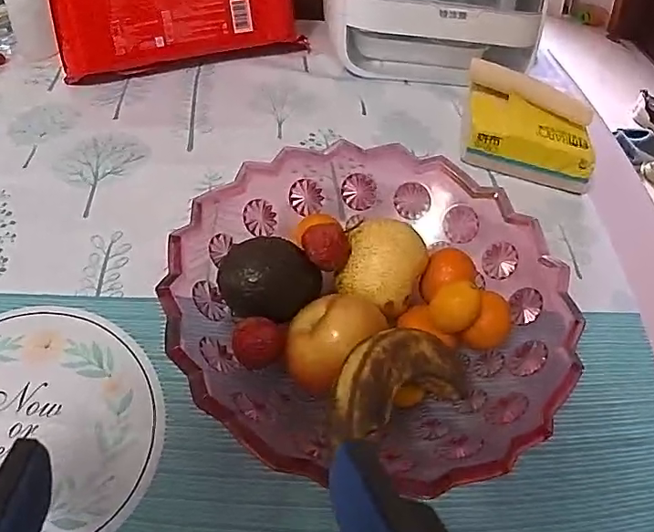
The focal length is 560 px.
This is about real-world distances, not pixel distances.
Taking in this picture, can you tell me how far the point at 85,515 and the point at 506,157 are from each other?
478 mm

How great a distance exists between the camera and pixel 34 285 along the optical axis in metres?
0.40

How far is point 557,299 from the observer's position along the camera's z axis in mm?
364

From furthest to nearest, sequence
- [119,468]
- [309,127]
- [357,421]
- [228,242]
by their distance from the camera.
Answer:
[309,127] → [228,242] → [119,468] → [357,421]

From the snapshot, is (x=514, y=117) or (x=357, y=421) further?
(x=514, y=117)

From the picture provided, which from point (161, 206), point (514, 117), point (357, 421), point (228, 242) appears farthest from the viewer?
point (514, 117)

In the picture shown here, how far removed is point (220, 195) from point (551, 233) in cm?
30.9

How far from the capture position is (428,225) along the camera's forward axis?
1.434ft

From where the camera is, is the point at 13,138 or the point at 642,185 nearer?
the point at 13,138

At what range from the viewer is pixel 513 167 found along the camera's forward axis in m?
0.53

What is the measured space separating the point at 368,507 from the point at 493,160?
486 mm

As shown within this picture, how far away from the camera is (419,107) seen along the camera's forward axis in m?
0.61

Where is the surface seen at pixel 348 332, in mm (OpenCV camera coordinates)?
(13, 38, 320)

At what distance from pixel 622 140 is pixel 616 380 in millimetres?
1865

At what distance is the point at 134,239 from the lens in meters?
0.44

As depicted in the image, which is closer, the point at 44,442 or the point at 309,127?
the point at 44,442

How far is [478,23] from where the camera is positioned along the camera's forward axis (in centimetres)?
56.8

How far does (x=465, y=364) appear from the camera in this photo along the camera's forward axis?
37.7 centimetres

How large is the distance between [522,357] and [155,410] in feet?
0.81

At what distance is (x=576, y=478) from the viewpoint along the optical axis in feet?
1.12

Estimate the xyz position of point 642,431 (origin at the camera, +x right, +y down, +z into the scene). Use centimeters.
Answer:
(25.3, 11.8, 37.0)

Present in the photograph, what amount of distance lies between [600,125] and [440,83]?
218mm

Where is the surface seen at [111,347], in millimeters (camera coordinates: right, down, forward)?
(-153, 58, 373)
